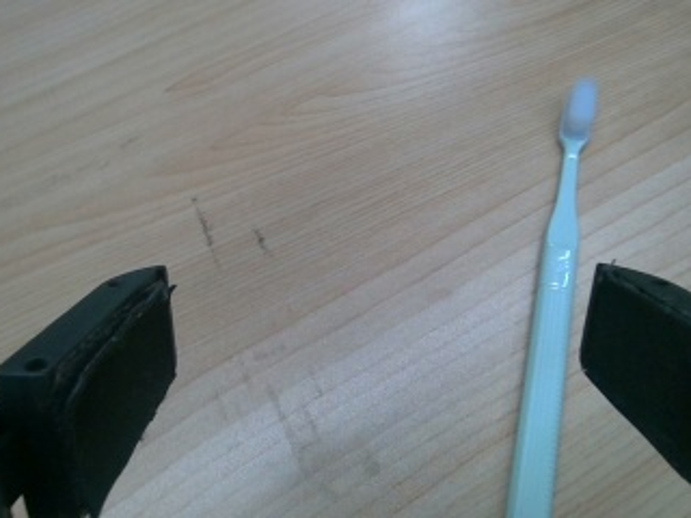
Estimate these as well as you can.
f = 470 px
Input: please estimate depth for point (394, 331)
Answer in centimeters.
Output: The camera is 17.9 cm from point (394, 331).
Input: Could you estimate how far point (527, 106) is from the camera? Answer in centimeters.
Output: It's about 22.5 cm away.
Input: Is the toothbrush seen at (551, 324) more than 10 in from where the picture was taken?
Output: no
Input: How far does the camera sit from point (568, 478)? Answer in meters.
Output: Depth: 0.150 m.
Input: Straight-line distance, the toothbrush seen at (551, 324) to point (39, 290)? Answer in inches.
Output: Just about 8.4 in.
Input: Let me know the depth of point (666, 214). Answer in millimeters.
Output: 191 mm.
